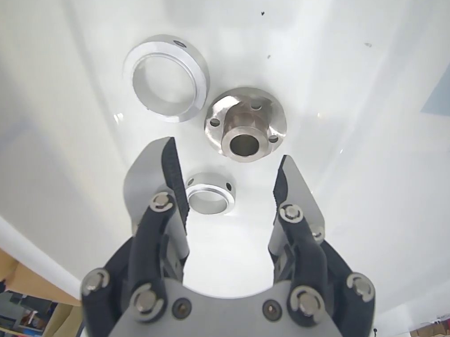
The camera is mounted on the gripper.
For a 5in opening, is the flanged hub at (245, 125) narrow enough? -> yep
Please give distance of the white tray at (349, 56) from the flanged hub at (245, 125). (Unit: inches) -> 2.7in
